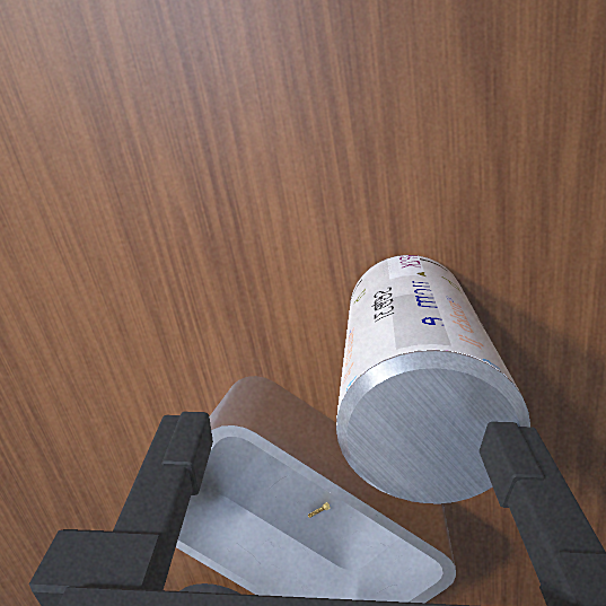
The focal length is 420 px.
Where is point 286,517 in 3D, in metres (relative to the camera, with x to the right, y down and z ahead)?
(-0.014, 0.171, 0.336)

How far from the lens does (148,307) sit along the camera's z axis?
285mm

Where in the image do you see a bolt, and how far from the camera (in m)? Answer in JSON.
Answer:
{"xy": [319, 510], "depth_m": 0.323}

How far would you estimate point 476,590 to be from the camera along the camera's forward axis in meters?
0.340

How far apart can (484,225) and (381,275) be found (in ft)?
0.217

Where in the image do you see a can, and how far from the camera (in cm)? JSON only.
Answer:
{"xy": [420, 384], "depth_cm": 13.8}

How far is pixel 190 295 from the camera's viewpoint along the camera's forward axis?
0.277 m

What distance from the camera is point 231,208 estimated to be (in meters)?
0.251

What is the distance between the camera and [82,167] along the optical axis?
255 mm

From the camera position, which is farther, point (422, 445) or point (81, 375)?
point (81, 375)

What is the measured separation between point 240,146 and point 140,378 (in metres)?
0.181

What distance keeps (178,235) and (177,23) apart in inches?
4.37

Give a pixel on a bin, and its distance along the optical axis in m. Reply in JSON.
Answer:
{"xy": [275, 505], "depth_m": 0.333}

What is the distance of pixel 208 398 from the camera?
0.307 metres

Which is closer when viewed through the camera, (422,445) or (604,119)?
(422,445)

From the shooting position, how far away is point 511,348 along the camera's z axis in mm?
258

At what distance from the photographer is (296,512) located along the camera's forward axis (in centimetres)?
33.3

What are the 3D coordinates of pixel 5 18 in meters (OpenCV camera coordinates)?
(-0.161, -0.153, 0.229)

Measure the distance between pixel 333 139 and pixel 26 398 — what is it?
0.305 metres
